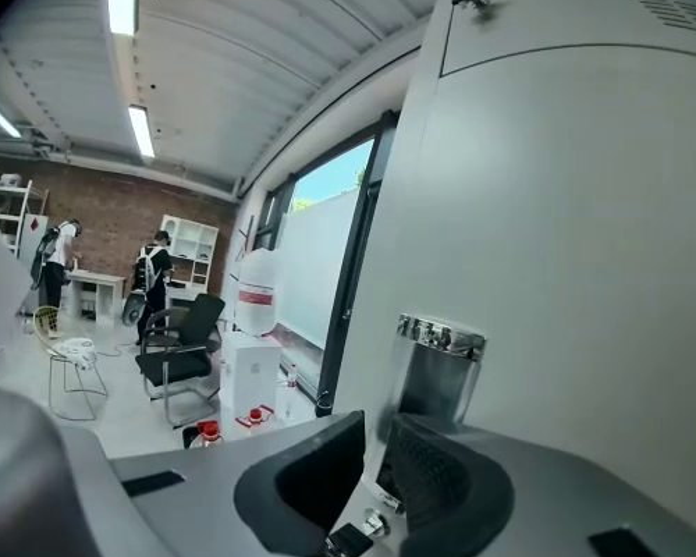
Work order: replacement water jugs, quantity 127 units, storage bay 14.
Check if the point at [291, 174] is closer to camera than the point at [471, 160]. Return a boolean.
false

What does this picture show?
It shows a gripper's dark jaws in front of a shiny metal fixture on a pale panel, with a bright workshop-like room and two people in the background.

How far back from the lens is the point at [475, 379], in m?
~0.077 m

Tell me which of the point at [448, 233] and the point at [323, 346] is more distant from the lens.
the point at [323, 346]

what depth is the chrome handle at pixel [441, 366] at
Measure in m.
~0.091 m

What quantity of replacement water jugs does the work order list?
The work order lists 127 units.

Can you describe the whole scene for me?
A gripper with black fingers is close to a pale grey-white surface that has a shiny metal piece on it. To the left is a white-floored room with a brick wall, a dark office chair, a wire-framed chair, white shelves and containers with red caps. Two people wearing gear on their backs stand near white desks at the far end, and a large window lets in daylight.

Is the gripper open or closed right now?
The gripper is partly open, with a gap between its two fingers.

